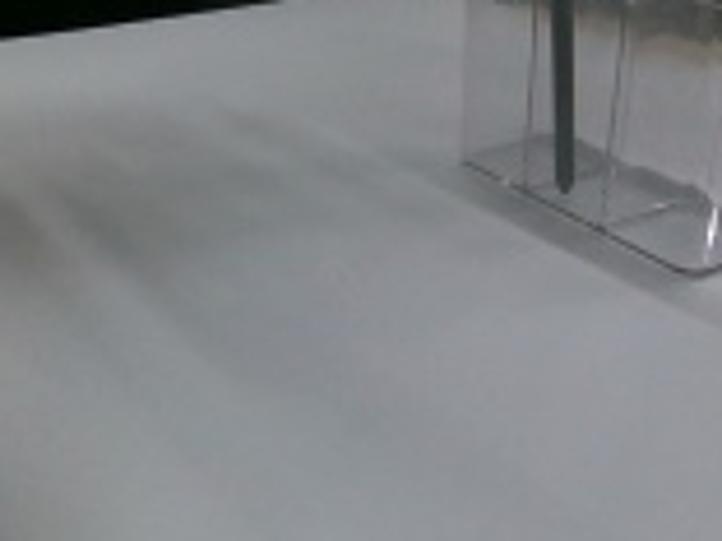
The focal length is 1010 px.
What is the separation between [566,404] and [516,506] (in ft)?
0.146

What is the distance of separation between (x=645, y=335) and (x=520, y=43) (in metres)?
0.124

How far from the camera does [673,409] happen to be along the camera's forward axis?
25.7 centimetres

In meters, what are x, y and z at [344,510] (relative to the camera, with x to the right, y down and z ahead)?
(-0.004, 0.055, 0.225)

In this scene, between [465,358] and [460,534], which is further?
[465,358]

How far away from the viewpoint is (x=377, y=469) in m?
0.238

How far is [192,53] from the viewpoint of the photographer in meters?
0.570

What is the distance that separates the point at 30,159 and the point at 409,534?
27.6 centimetres

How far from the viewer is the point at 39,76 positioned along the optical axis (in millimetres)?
534

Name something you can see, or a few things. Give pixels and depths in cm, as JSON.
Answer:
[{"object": "box", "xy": [659, 62], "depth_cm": 30.9}]

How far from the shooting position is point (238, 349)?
289mm

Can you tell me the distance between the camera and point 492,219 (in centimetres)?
36.4

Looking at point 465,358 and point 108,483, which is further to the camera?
point 465,358

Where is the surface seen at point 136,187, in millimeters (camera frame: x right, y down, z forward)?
(-87, -32, 398)

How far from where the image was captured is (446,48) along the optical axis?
0.561 meters

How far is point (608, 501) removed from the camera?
0.225m

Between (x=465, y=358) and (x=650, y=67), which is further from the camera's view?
(x=650, y=67)

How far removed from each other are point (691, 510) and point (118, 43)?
1.506ft
